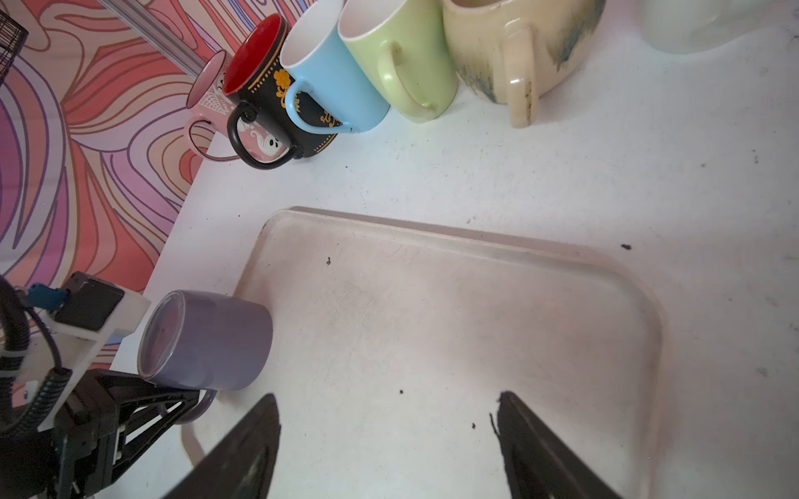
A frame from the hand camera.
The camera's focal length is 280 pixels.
(1) The glazed lilac-purple ceramic mug: still ahead of the fingertips after they advance 6 centimetres in the direction they face?
(a) No
(b) Yes
Solution: (b)
(2) Which way must you shift to be aligned with the glazed lilac-purple ceramic mug: left or right?
(a) right
(b) left
Solution: (b)
